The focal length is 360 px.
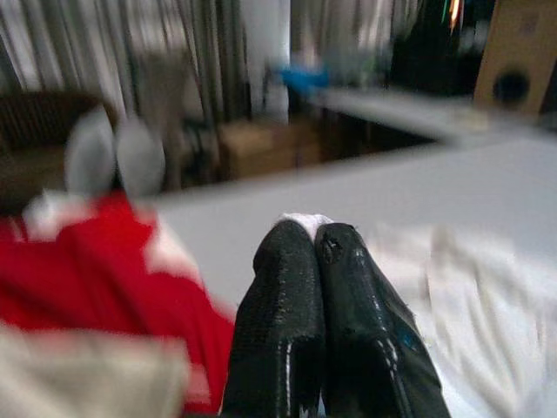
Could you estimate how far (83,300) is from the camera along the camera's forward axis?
0.287 meters

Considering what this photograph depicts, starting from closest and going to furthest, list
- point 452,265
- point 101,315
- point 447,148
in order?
1. point 101,315
2. point 452,265
3. point 447,148

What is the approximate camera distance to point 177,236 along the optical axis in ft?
1.580

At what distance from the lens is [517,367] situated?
0.300 meters

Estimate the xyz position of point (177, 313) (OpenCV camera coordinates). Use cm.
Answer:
(-8.8, 8.8, 29.5)

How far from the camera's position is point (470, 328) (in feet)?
1.091

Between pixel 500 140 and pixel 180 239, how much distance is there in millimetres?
753

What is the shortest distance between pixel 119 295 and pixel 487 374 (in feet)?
1.032

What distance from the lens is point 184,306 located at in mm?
308

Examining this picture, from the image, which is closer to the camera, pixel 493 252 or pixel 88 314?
pixel 88 314

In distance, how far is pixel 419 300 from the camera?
0.361 m

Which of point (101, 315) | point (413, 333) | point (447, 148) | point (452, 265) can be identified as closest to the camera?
point (413, 333)

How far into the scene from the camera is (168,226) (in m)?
0.505

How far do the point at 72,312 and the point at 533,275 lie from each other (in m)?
0.450

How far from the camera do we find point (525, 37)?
0.949m

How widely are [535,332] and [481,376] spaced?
80 mm

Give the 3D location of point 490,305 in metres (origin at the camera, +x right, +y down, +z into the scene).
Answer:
(0.208, 0.098, 0.353)

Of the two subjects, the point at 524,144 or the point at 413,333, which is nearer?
the point at 413,333

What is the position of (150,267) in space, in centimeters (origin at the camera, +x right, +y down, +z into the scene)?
(-14.6, 6.6, 39.0)

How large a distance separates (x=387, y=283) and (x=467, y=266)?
38.4 cm

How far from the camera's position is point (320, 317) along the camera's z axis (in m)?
0.063

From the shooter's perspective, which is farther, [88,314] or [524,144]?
[524,144]

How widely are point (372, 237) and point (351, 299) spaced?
0.411m
